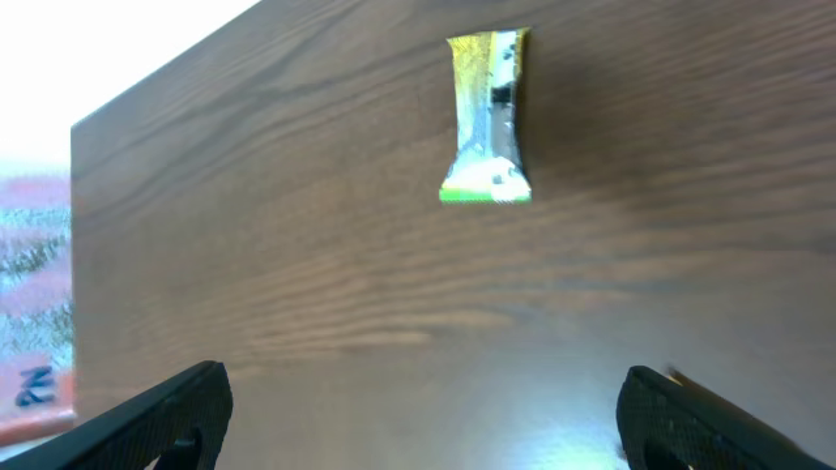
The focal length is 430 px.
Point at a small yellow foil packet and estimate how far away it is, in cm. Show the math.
Position in the image: (486, 176)
Edges: (484, 33), (484, 201)
Span in the image = 201 - 33 = 168 px
Physical span ≈ 11.2 cm
Depth = focal length · physical span / span in the image = 430 · 11.2 / 168 = 28.7 cm
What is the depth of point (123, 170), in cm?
48.7
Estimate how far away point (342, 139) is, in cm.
35.3
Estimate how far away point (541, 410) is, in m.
0.262
